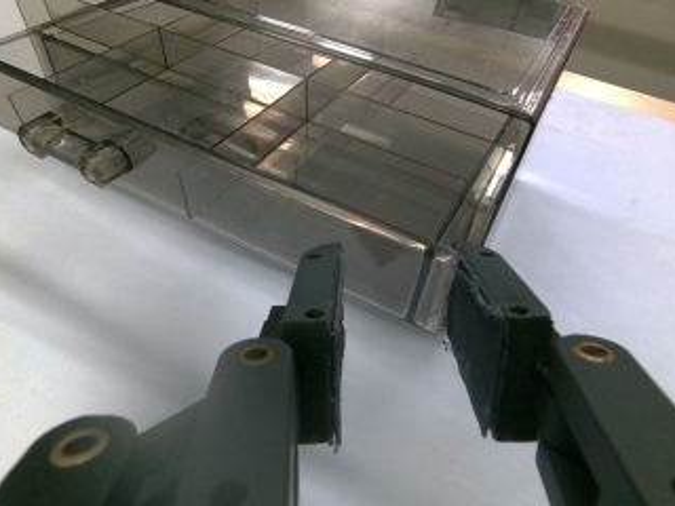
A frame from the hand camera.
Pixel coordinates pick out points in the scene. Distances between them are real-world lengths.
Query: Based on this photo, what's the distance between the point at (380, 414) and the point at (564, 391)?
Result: 0.116 m
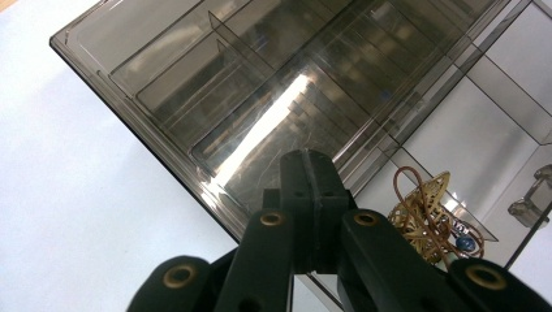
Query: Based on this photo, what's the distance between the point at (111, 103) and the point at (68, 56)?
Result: 0.031 m
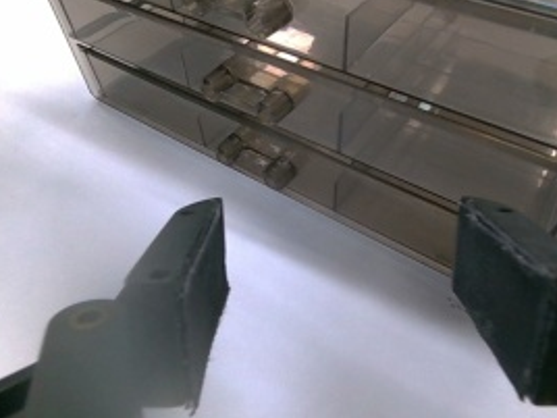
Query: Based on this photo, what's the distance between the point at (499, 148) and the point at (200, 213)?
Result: 0.083 m
